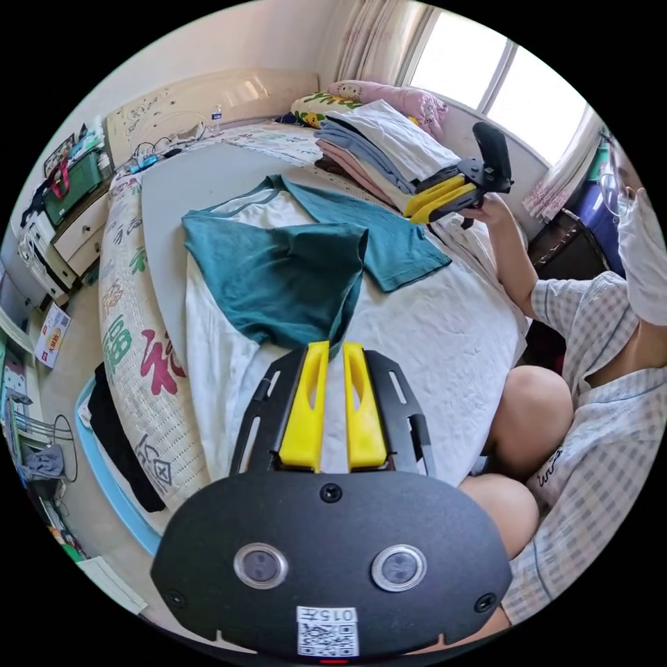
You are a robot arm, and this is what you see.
> The spot at pixel x=248, y=331: more than 9 cm from the lens or not? (Y/N)
Y
> How far into the scene is the spot at pixel x=265, y=407, counting from the camera?
7.6 cm
> The spot at pixel x=201, y=282 or the spot at pixel x=201, y=399: which one is nearer the camera?
The spot at pixel x=201, y=399
